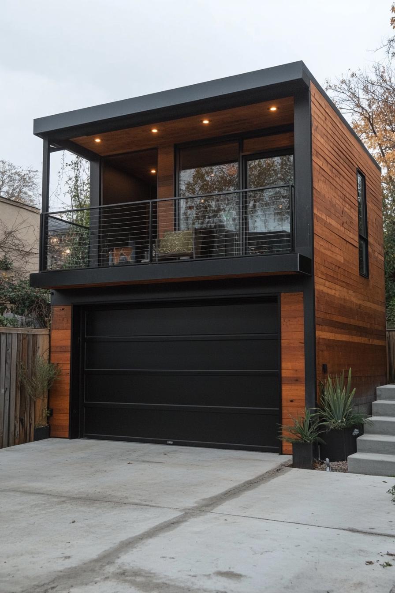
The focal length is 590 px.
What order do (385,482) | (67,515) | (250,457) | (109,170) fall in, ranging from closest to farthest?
(67,515) → (385,482) → (250,457) → (109,170)

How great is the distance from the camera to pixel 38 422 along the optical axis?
29.1 feet

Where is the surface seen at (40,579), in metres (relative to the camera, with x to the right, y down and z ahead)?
(-0.93, 1.68, 3.46)

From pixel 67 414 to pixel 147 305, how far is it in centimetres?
206

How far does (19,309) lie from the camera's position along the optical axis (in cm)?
1237

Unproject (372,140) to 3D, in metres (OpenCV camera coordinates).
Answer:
(5.57, -4.97, 18.59)

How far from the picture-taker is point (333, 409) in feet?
23.9

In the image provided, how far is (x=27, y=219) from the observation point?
14711 mm

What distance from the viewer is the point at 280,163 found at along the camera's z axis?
888 centimetres

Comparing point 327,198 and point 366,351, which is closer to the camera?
point 327,198

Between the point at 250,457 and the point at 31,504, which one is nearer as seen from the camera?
the point at 31,504

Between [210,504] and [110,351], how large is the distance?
424 cm

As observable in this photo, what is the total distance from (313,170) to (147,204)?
367 centimetres

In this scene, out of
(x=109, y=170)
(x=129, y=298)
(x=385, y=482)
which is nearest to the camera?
(x=385, y=482)

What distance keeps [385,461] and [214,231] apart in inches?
159

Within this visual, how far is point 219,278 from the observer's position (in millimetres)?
7973

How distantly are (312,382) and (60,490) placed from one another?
3.33 metres

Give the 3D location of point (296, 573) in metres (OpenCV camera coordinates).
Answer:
(0.61, 1.69, 3.56)

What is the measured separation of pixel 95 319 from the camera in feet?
30.1

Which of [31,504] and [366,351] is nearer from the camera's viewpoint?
[31,504]

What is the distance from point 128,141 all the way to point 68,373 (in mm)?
3883

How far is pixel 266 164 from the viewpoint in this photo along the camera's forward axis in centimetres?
898

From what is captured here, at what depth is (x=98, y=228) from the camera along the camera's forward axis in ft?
32.0
